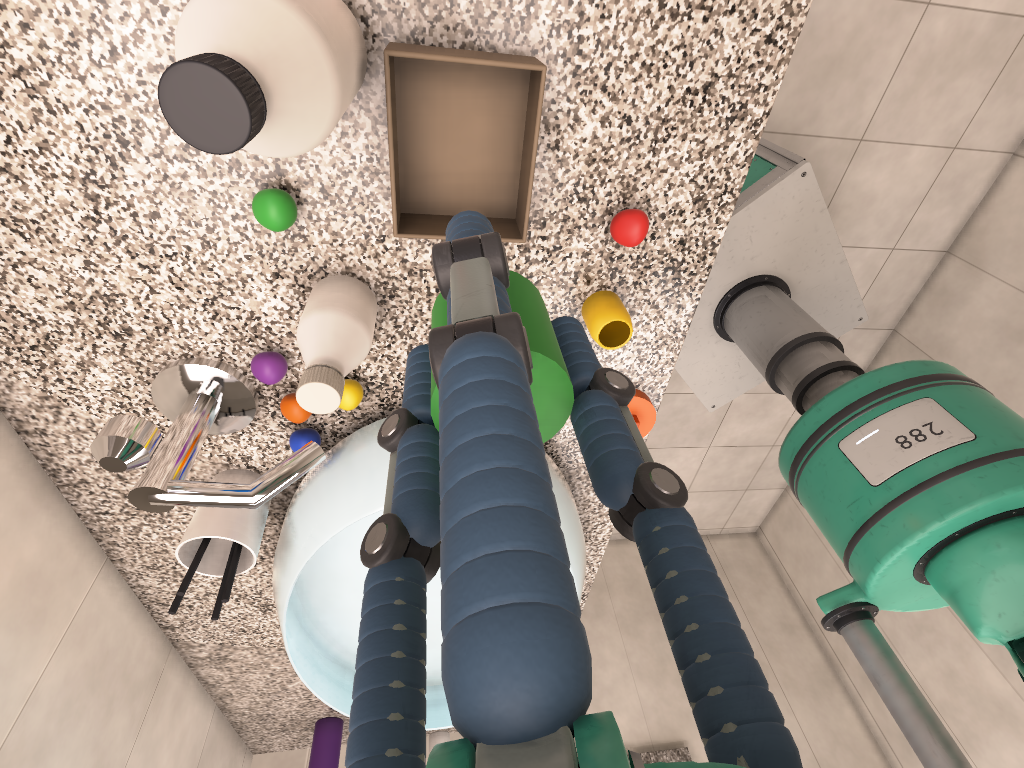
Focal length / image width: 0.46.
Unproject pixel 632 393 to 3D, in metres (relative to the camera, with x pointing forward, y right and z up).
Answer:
(0.159, 0.039, -0.003)

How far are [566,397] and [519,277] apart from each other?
50 millimetres

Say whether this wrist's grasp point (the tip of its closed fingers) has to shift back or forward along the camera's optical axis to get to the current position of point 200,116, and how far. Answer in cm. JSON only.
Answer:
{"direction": "forward", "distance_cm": 3.6}

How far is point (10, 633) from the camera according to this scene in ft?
1.90

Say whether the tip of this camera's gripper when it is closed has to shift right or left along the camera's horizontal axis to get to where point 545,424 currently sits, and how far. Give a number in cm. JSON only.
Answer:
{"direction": "right", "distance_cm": 1.8}

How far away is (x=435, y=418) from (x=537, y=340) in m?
0.04

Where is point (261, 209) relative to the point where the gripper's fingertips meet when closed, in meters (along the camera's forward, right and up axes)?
(0.260, -0.212, 0.134)

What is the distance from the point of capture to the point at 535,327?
5.97 inches

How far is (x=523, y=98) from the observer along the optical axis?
428 millimetres

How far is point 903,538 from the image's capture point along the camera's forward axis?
684 millimetres

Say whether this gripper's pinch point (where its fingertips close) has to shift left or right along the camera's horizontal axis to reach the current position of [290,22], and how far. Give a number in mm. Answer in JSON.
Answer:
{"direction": "left", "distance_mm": 106}

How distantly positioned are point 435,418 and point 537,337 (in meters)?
0.04

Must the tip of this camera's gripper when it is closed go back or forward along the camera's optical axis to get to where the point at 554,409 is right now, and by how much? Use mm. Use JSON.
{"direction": "back", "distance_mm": 21}

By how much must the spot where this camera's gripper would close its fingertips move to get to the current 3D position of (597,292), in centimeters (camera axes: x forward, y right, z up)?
(39.1, 10.5, 8.6)

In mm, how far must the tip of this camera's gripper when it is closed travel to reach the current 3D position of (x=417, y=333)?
412

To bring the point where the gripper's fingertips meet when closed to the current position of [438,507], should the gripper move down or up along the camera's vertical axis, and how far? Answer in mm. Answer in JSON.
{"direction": "down", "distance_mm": 52}

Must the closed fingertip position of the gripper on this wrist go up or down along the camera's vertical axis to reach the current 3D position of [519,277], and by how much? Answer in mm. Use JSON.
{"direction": "up", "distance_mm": 19}

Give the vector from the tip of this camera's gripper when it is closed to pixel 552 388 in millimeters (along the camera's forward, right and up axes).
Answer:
(-26, 20, -20)

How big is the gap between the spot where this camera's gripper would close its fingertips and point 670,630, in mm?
107

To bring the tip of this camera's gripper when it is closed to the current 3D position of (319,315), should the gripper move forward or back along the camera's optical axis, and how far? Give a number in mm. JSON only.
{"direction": "forward", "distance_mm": 280}
